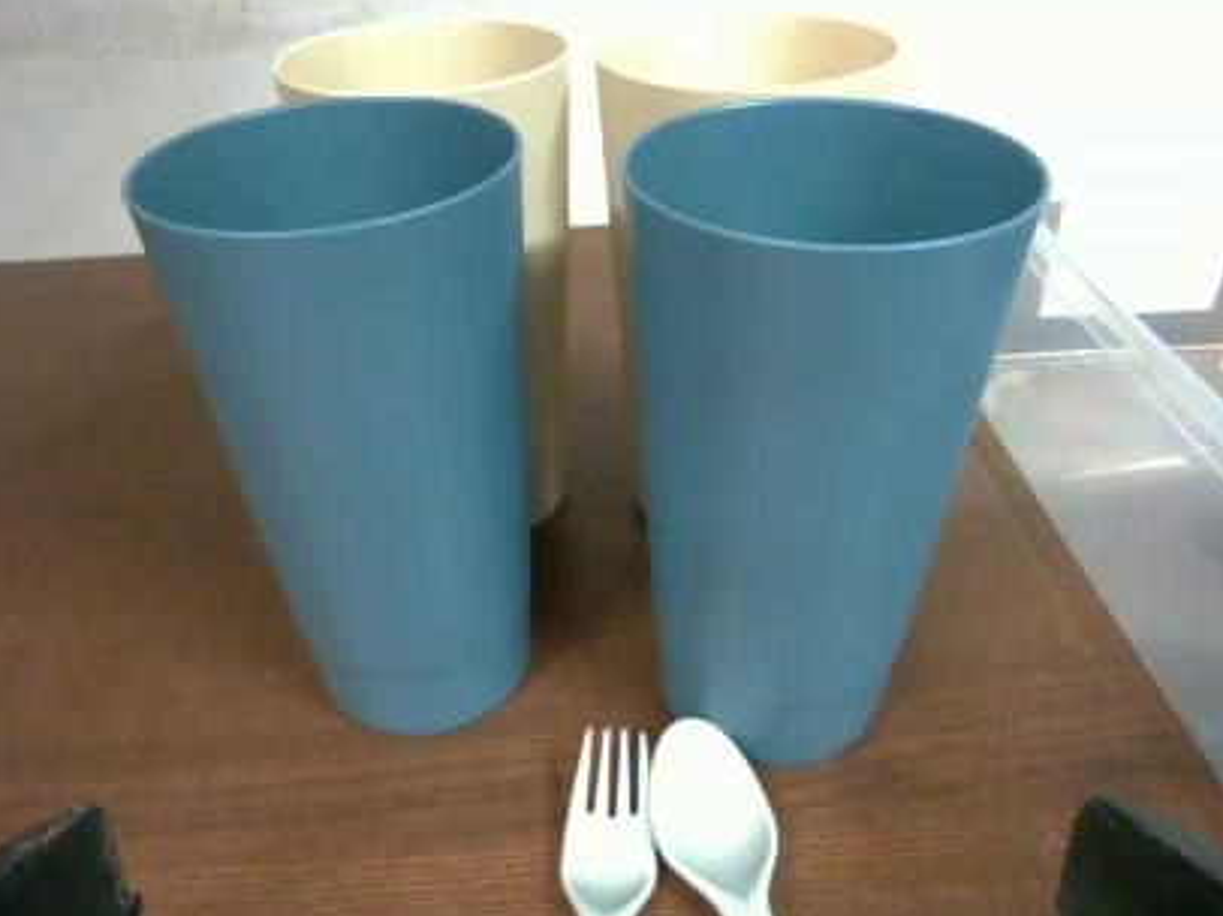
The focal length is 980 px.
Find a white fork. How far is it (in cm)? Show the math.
Pixel: (606, 836)
Edge pixels: (564, 888), (652, 888)
Apparent size = 652 - 564 = 88 px
Actual size ≈ 2.3 cm
Distance from the camera = focal length * actual size / apparent size = 980 * 2.3 / 88 = 25.6 cm
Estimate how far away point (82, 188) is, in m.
0.570
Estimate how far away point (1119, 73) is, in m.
0.573
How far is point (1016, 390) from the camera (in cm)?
36.0
